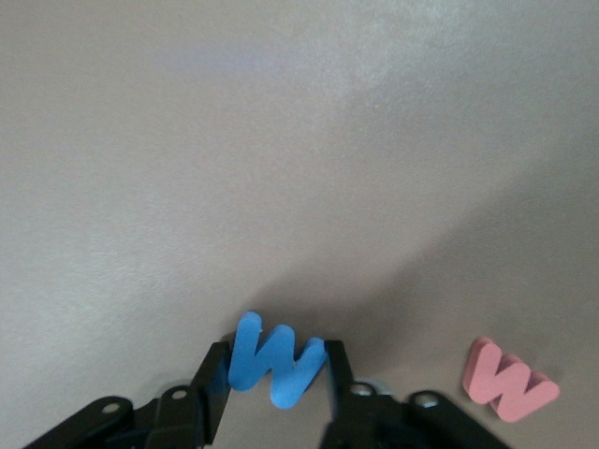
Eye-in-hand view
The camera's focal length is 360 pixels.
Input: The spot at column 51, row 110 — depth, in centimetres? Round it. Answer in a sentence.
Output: The camera is separated from the spot at column 51, row 110 by 15 cm.
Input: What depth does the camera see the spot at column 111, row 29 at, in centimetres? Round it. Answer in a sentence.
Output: Seen from the camera, the spot at column 111, row 29 lies at a depth of 15 cm.
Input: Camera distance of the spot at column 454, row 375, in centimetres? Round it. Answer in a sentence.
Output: The image puts the spot at column 454, row 375 at a depth of 15 cm.
